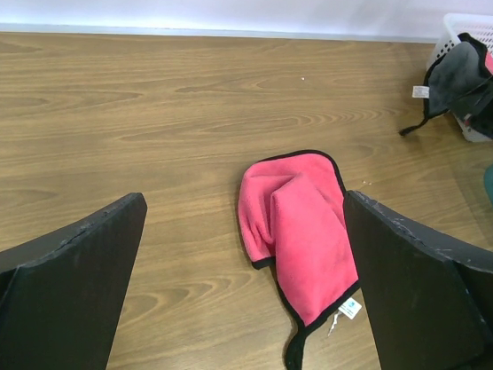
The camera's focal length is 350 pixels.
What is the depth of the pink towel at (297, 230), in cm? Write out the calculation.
Real span ~ 22.6 cm
Edges: (280, 156), (320, 325)
Apparent span = sqrt((320 - 280)**2 + (325 - 156)**2) = 174 px
Depth = focal length * real span / apparent span = 350 * 22.6 / 174 = 45.5 cm
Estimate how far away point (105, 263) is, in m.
0.11
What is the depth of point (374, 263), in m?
0.11
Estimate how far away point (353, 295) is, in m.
0.44
